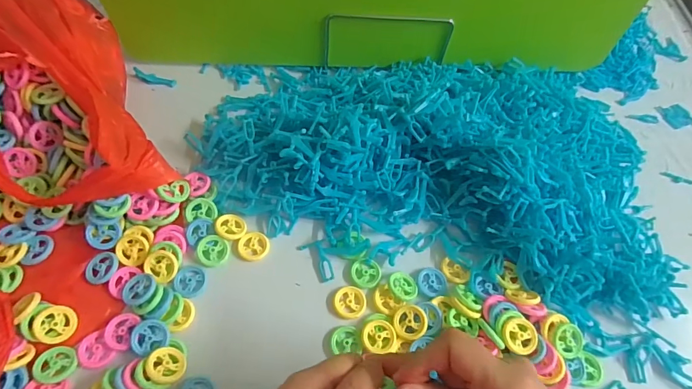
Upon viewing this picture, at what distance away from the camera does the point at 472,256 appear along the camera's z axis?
0.402 metres

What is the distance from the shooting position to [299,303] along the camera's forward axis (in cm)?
37.2

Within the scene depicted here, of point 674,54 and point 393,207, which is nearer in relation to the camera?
point 393,207

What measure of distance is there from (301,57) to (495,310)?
488 millimetres

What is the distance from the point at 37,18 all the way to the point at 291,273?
344 mm

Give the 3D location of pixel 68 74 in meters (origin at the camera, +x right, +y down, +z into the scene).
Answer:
(-0.250, -0.108, 0.367)

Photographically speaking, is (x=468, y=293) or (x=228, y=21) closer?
(x=468, y=293)

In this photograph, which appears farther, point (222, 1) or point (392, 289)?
point (222, 1)

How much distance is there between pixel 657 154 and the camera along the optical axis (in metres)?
0.502

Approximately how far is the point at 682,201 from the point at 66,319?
65.6 centimetres

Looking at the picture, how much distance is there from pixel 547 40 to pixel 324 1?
1.090 ft

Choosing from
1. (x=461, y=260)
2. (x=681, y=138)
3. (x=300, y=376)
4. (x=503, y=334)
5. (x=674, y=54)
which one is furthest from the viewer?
(x=674, y=54)

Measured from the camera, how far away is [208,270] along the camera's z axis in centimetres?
37.5

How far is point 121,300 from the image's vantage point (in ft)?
1.151

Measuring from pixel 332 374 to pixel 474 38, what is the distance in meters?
0.547

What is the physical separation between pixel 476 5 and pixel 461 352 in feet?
1.778

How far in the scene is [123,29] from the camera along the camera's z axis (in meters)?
0.463

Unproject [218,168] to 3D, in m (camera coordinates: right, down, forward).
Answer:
(-0.132, -0.026, 0.422)

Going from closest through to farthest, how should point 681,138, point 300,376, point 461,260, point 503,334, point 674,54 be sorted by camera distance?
point 300,376
point 503,334
point 461,260
point 681,138
point 674,54

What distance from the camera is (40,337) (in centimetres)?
33.0

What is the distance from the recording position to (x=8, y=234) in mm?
369

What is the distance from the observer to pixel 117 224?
1.227 feet

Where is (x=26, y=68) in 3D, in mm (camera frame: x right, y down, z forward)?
(-298, -117, 379)
